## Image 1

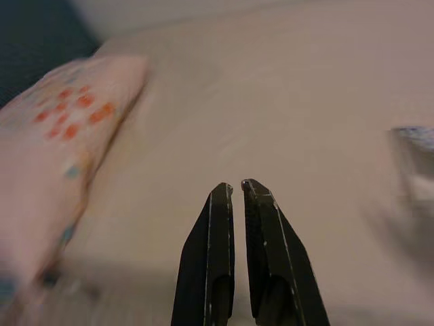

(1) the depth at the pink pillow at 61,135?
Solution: The depth is 0.590 m.
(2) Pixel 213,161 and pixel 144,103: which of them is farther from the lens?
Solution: Pixel 144,103, I'd say.
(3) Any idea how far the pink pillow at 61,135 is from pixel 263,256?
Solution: approx 0.631 m
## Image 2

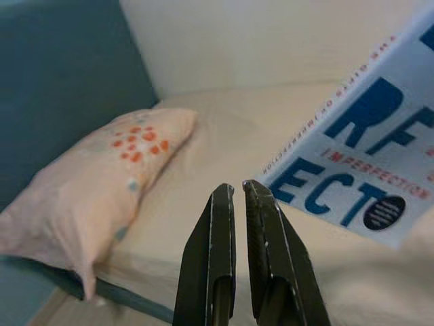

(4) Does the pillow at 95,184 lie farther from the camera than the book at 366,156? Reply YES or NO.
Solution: YES
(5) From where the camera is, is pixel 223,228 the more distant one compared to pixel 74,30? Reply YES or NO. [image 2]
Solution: NO
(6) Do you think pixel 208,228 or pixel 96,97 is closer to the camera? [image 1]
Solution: Pretty sure it's pixel 208,228.
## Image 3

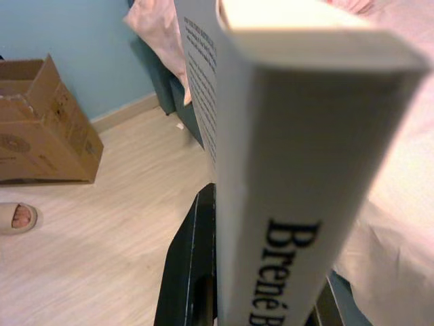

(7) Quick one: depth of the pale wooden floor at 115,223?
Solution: Maybe 0.900 m.
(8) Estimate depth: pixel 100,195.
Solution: 0.958 m.
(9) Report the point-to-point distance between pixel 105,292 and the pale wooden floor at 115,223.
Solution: ~0.206 m
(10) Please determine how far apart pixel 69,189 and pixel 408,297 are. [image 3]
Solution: Around 0.999 m.
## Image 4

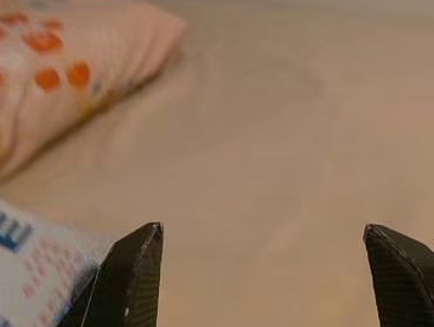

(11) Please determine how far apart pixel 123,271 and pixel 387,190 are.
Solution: ~0.402 m
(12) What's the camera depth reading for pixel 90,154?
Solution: Looks like 0.561 m.
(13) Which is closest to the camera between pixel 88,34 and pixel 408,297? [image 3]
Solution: Looks like pixel 408,297.
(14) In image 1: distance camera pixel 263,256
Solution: Roughly 0.072 m from the viewpoint.
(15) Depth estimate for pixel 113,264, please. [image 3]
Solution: 0.832 m or so.
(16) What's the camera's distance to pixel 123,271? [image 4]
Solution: It's roughly 0.085 m from the lens.
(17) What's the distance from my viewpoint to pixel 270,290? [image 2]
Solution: Pixel 270,290 sits about 0.068 m away.
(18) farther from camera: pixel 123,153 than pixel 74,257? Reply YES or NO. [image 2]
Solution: YES
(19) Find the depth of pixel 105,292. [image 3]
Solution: Pixel 105,292 sits about 0.791 m away.
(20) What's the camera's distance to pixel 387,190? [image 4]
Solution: I'd say 0.446 m.
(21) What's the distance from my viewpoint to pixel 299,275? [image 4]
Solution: Close to 0.368 m.
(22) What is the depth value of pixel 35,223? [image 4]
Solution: It's about 0.389 m away.
